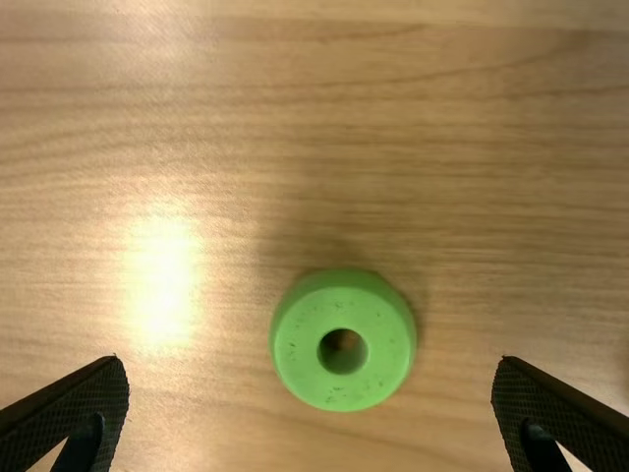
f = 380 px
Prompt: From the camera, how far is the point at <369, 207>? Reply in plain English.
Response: About 5.5 in from the camera.

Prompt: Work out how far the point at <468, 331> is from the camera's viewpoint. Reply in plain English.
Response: I'd say 5.8 in.

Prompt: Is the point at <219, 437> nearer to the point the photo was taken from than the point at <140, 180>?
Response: no

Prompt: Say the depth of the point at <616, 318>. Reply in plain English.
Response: Around 5.7 in.

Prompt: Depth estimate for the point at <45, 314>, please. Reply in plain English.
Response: Roughly 6.2 in.

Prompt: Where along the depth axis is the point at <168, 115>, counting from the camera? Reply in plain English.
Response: It's about 5.4 in away.

